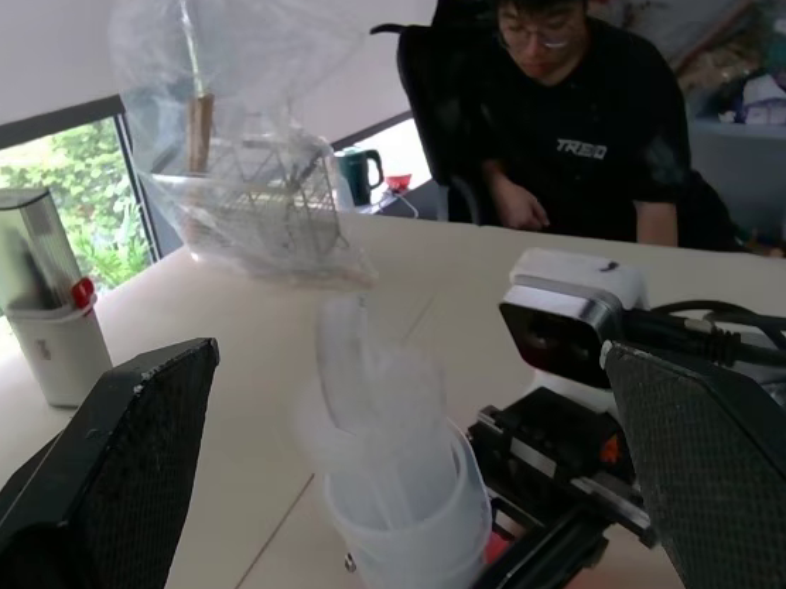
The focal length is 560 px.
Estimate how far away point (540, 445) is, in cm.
21.6
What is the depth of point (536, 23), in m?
0.884
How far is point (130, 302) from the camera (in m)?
0.661
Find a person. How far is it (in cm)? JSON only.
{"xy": [569, 103], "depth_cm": 99.1}
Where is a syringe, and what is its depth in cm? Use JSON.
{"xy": [400, 497], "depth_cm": 15.9}
